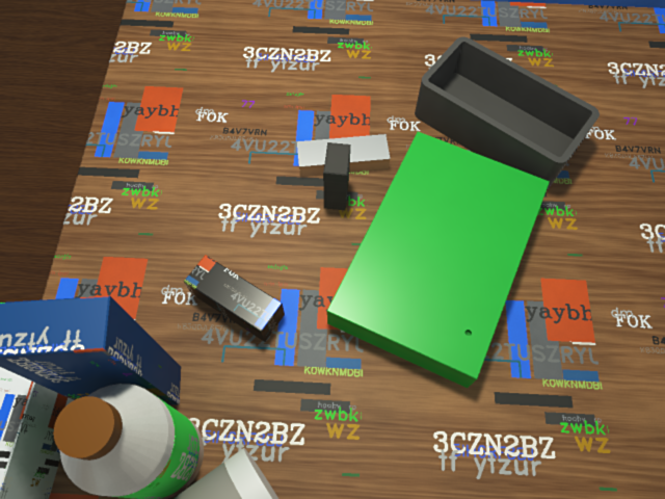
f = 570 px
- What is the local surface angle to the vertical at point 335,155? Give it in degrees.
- 90 deg
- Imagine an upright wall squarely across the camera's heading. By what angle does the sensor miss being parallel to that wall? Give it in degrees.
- 65 deg
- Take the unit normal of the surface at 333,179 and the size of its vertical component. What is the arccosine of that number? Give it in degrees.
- 89 deg
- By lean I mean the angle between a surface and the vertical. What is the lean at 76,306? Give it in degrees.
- 90 deg
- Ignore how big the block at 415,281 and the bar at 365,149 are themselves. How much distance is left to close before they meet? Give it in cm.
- 1.4 cm
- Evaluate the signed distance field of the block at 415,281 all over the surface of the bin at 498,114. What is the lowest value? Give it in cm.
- 1.0 cm
